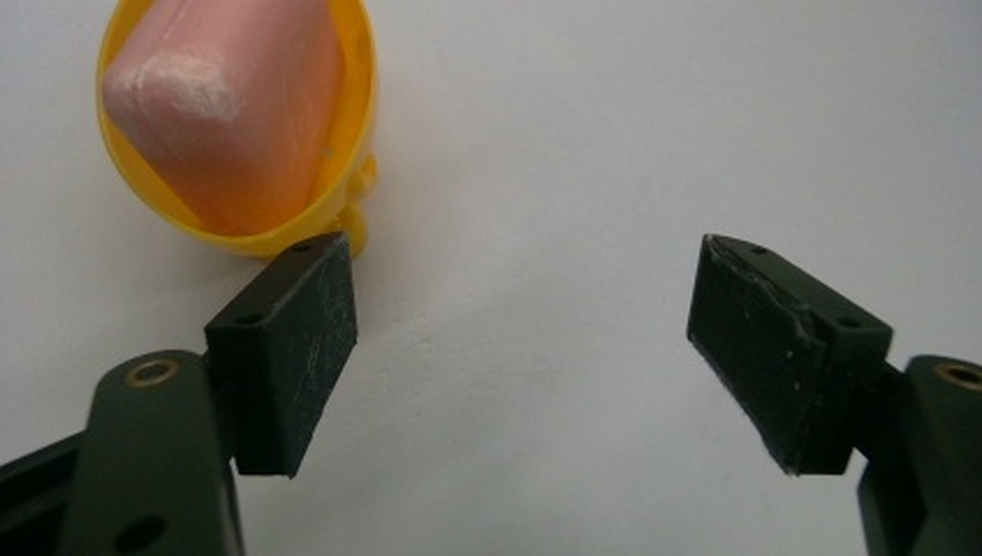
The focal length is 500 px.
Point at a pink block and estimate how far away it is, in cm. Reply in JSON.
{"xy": [223, 77], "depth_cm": 10.5}
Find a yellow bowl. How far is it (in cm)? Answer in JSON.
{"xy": [346, 179], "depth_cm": 13.2}
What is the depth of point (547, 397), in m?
0.165
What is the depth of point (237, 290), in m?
0.167
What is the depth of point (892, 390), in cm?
7.1
